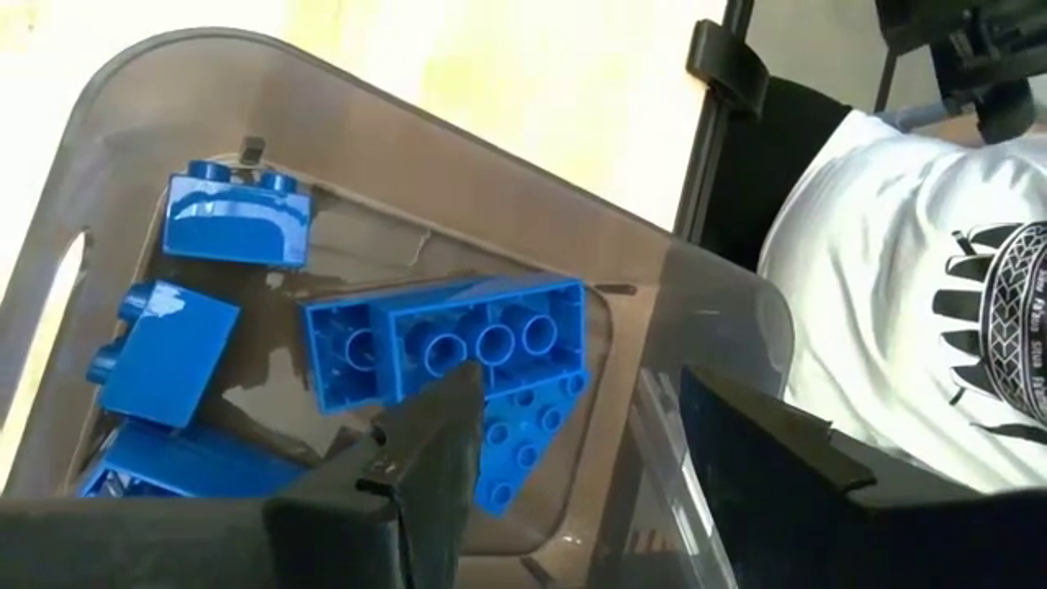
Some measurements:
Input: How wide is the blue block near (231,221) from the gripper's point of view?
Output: 1.9 centimetres
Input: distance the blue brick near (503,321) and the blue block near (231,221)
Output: 7.8 centimetres
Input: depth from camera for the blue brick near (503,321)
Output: 16.3 centimetres
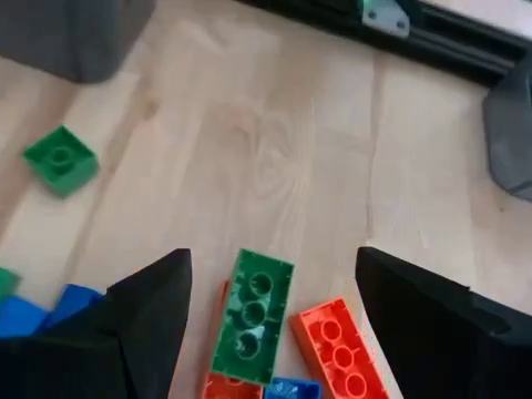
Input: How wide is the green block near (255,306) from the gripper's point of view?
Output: 3.2 centimetres
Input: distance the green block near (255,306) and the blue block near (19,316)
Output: 11.6 centimetres
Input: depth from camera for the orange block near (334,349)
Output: 20.7 centimetres
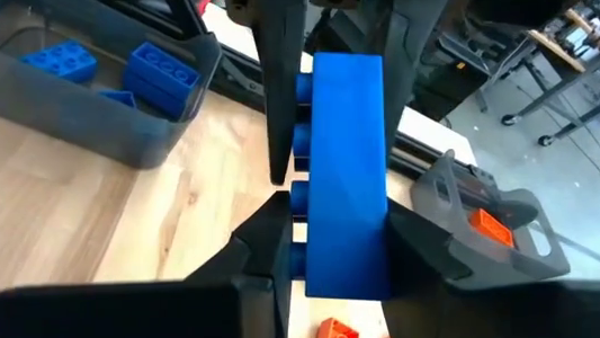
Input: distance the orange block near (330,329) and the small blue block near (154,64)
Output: 29.8 centimetres
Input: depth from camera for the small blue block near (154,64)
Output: 35.8 centimetres
